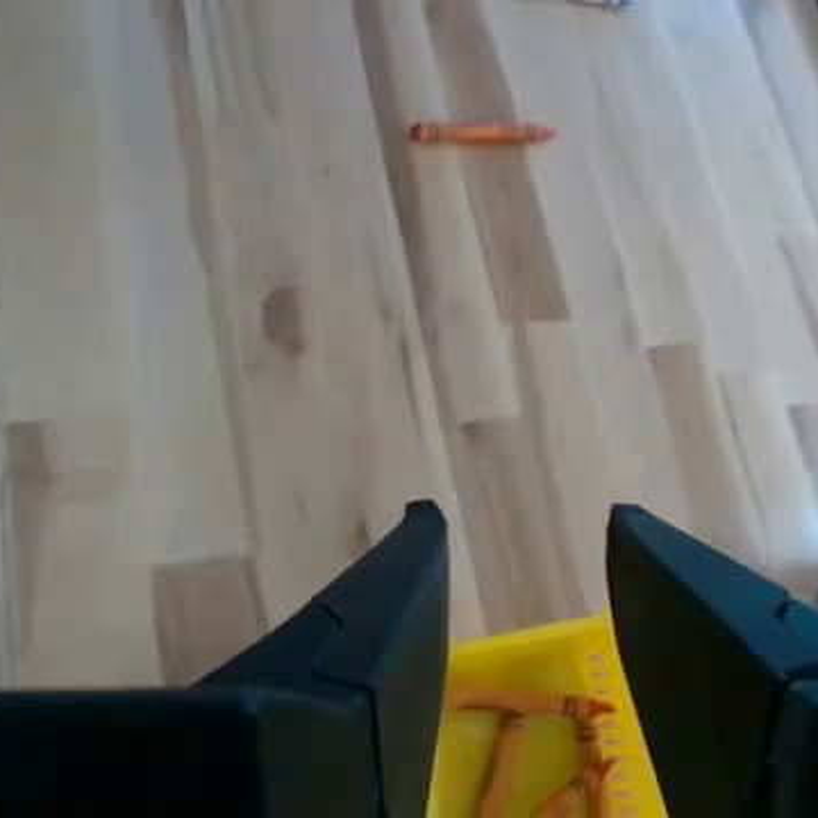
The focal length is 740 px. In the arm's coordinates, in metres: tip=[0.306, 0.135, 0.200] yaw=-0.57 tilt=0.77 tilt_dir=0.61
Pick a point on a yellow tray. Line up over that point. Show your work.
Yellow tray: pixel (523, 680)
Where the gripper would land: (313, 618)
Gap right in the image ≈ 0.092 m
Gap up in the image ≈ -0.024 m
Image right, in the arm's axes = (cos(yaw), sin(yaw)) = (cos(-0.57), sin(-0.57)) = (0.842, -0.540)
Image up, in the arm's axes = (-sin(yaw), cos(yaw)) = (0.540, 0.842)
Move = gap right × image right + gap up × image up = 0.092 × (0.842, -0.540) + (-0.024) × (0.540, 0.842) = (0.065, -0.070) m
Target = tip + move = (0.306, 0.135) + (0.065, -0.070) = (0.371, 0.065) m
Distance to move = √(0.065² + (-0.070)²) = 0.096 m
Lined up before the move (within 0.02 m)? 0.096 ≥ 0.02, so no
